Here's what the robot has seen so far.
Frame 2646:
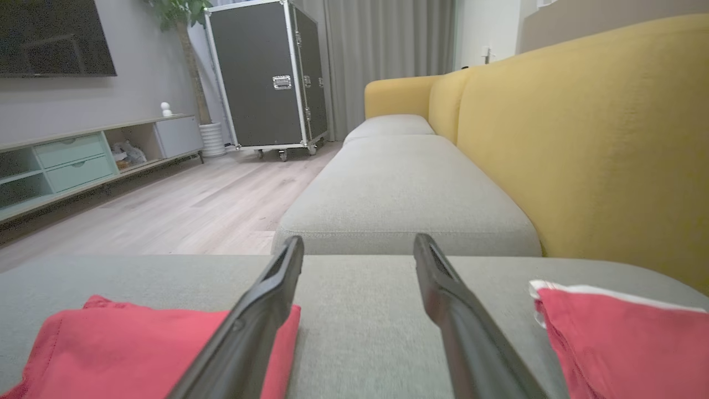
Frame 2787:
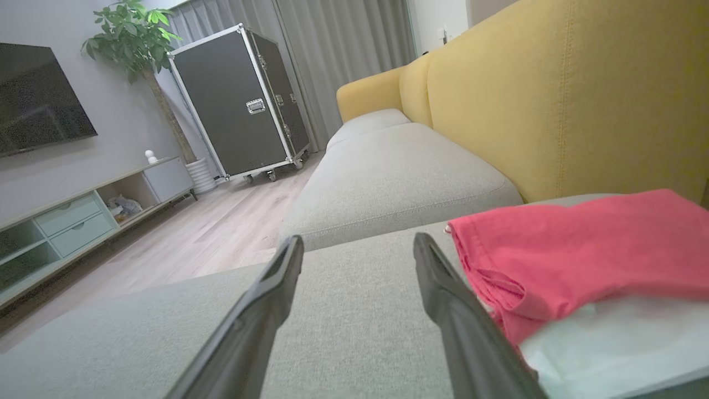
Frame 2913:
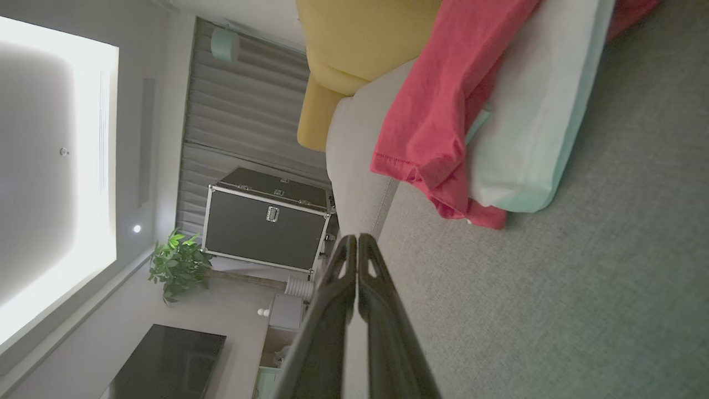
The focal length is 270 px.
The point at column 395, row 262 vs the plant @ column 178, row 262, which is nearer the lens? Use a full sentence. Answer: Between the plant @ column 178, row 262 and the point at column 395, row 262, the nearer to the camera turns out to be the point at column 395, row 262.
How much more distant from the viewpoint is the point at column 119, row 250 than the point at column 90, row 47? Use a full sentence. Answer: The distance from the camera to the point at column 119, row 250 exceeds that to the point at column 90, row 47 by 106.2 centimetres.
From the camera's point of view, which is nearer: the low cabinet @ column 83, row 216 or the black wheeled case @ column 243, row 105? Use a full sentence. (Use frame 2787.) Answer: Of the low cabinet @ column 83, row 216 and the black wheeled case @ column 243, row 105, the lower depth value goes to the low cabinet.
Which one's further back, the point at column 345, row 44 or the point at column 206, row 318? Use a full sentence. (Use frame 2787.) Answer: Checking the point at column 345, row 44 against the point at column 206, row 318, the farther from the camera turns out to be the point at column 345, row 44.
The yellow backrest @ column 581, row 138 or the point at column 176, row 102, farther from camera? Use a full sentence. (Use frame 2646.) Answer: Depth comparison of the yellow backrest @ column 581, row 138 and the point at column 176, row 102: the farther is the point at column 176, row 102.
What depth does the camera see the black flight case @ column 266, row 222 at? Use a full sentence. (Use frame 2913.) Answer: The image puts the black flight case @ column 266, row 222 at a depth of 272.7 centimetres.
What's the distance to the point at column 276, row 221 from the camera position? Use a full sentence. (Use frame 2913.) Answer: Relative to the camera, the point at column 276, row 221 sits at a depth of 273.6 centimetres.
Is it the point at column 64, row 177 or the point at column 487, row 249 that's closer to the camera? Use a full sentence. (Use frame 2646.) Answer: Of the point at column 64, row 177 and the point at column 487, row 249, the shallower in depth is the point at column 487, row 249.
